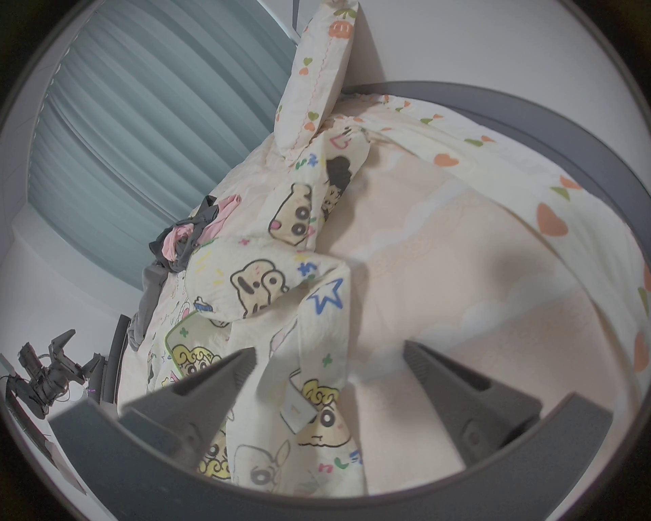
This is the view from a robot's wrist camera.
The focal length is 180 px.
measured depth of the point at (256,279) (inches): 4.4
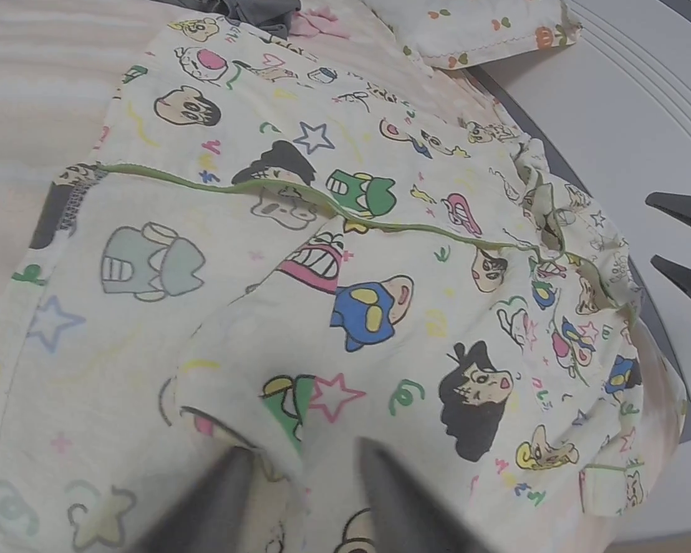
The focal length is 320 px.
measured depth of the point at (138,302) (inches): 4.4
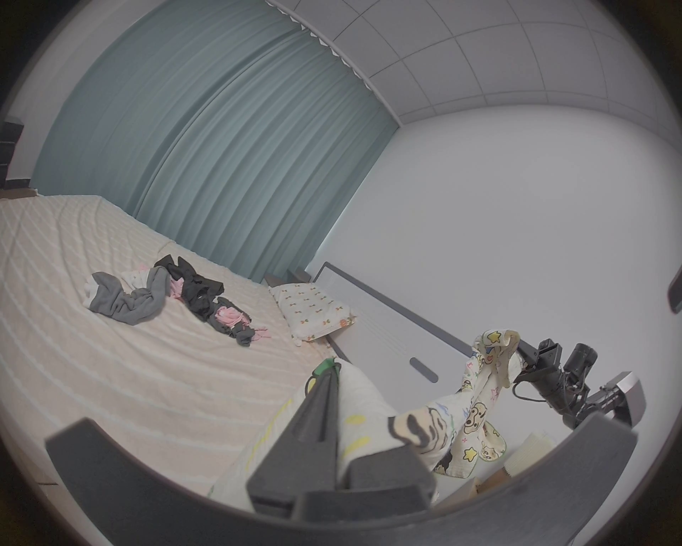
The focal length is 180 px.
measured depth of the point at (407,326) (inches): 32.9
